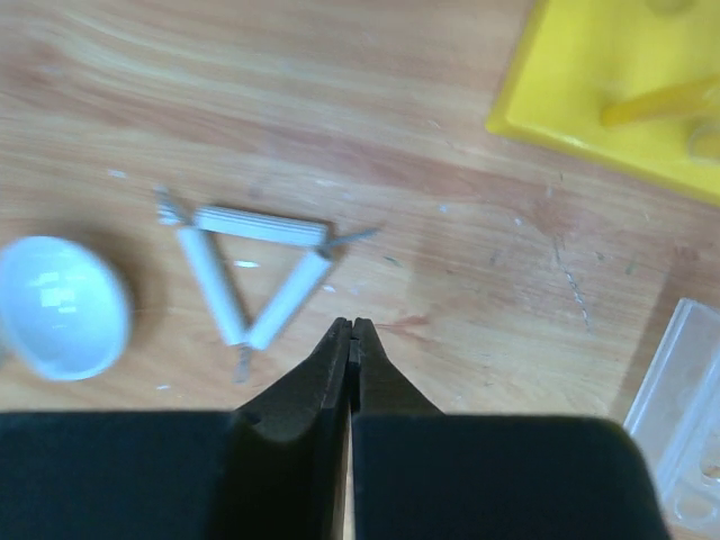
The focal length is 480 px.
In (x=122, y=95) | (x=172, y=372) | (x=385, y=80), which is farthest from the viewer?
(x=172, y=372)

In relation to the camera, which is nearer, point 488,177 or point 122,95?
point 488,177

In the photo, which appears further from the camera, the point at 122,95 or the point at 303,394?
the point at 122,95

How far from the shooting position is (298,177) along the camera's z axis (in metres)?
0.200

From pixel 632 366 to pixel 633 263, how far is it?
43 mm

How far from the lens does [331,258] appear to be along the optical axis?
202 millimetres

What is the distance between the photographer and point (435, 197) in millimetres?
192

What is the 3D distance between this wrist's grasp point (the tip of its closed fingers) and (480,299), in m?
0.071

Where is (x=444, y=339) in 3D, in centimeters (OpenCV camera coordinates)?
(3.6, 2.9, 20.4)

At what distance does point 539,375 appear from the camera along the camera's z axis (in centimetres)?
20.0

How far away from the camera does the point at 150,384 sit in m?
0.238

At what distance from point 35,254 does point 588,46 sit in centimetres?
23.0

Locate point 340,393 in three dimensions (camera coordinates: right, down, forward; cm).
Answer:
(-0.3, 2.2, 8.7)

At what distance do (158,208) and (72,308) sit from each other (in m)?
0.057

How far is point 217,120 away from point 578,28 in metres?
0.140

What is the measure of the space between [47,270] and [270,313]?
0.099 metres

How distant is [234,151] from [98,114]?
64 millimetres

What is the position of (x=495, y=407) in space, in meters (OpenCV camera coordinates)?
(0.059, 0.059, 0.207)

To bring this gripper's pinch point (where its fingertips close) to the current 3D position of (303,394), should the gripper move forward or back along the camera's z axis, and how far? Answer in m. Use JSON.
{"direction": "back", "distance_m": 0.062}

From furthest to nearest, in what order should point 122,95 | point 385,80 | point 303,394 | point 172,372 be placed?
point 172,372, point 122,95, point 385,80, point 303,394

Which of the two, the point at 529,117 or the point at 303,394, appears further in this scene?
the point at 529,117

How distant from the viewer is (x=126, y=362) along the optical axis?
0.781ft

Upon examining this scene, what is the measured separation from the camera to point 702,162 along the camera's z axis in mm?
155

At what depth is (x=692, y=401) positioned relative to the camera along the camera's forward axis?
16.5 centimetres

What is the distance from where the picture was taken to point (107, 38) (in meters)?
0.202

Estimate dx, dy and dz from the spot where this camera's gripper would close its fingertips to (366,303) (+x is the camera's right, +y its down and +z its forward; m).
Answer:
(0.004, -0.004, 0.058)

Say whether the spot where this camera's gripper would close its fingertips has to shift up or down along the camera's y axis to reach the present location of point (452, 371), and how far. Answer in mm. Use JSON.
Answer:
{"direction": "down", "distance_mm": 25}
